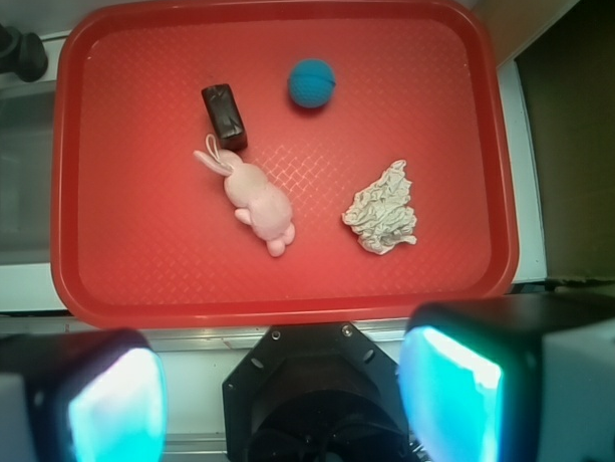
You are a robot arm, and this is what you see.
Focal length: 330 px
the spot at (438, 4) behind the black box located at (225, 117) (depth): 0.057 m.
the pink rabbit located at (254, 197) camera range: 0.255 m.
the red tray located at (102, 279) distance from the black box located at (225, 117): 0.178 m.
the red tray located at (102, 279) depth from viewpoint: 0.277 m.
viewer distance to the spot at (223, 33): 0.307 m.
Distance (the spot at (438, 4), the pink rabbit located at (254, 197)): 0.262 m.
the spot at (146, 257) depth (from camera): 0.281 m.
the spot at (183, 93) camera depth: 0.299 m.
